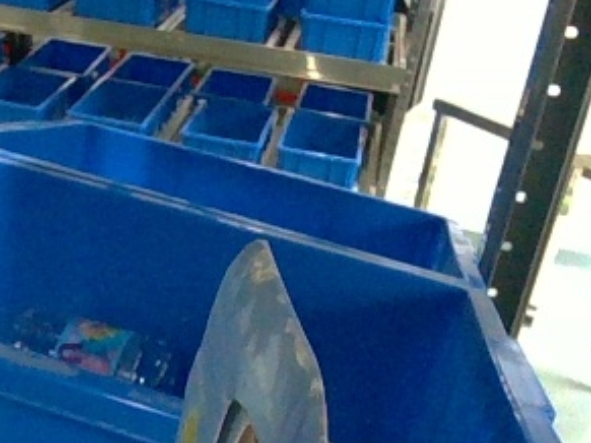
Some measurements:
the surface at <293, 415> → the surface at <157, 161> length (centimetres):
89
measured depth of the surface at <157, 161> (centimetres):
96
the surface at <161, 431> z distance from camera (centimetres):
27
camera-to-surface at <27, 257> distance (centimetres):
65
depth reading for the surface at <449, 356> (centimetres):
57
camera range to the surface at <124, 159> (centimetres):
96
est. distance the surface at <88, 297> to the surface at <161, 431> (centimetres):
39
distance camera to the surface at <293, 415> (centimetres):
9
